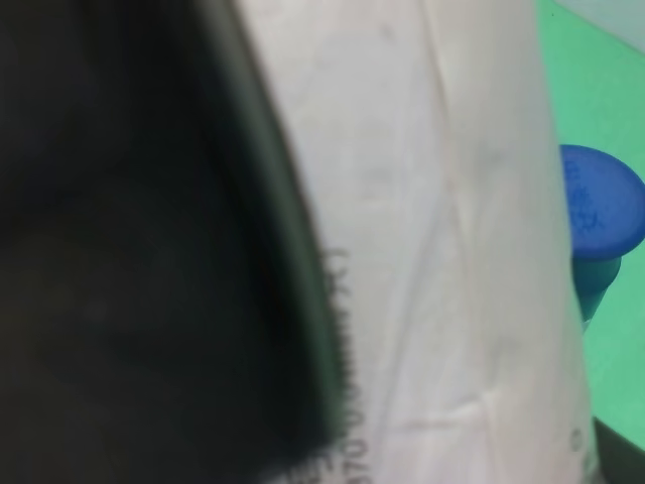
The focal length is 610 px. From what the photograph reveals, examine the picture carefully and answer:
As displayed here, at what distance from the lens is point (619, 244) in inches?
7.92

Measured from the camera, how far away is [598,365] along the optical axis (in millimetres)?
366

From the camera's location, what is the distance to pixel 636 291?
1.299 feet

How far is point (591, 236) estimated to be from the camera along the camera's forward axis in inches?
8.09

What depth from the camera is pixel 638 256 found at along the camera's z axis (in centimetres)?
41.3

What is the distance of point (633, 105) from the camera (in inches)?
19.85

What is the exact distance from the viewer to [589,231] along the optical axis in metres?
0.207

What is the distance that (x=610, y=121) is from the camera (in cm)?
49.3
